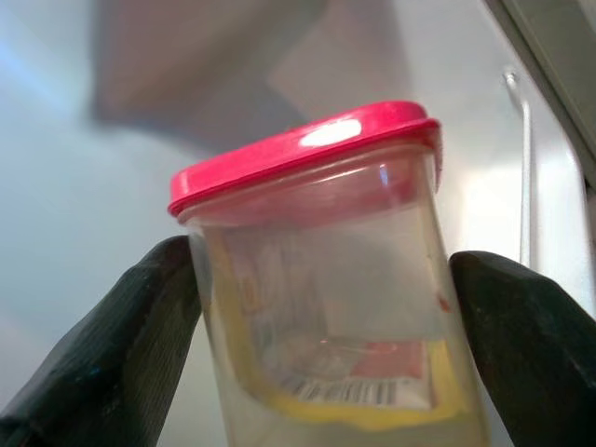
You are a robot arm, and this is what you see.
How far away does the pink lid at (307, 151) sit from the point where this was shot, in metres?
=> 0.07
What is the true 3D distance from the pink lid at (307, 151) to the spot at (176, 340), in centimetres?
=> 5
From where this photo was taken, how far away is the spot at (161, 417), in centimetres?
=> 7
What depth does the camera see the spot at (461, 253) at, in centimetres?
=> 9
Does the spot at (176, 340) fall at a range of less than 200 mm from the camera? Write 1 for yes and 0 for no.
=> 1
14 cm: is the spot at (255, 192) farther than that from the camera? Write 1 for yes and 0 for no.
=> 0
